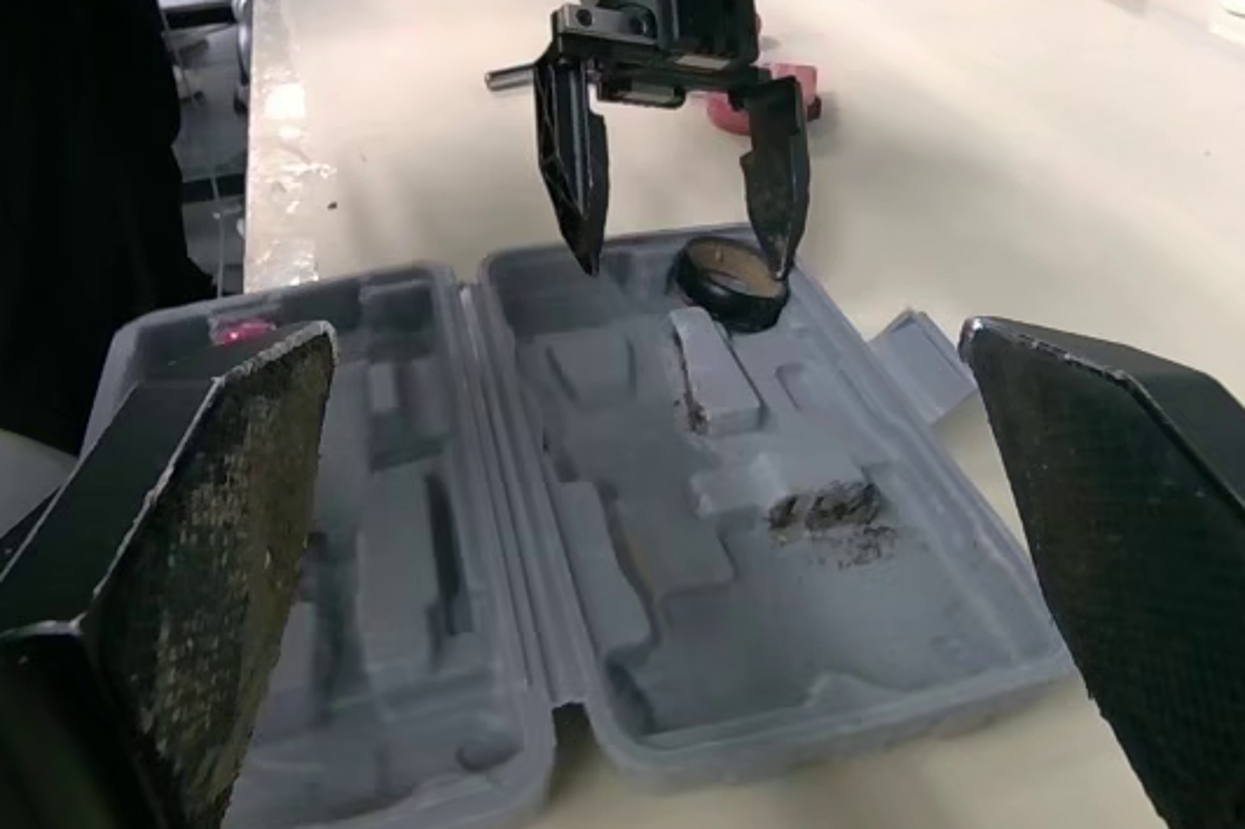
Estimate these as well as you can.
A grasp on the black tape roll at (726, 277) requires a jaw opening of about 43 millimetres.
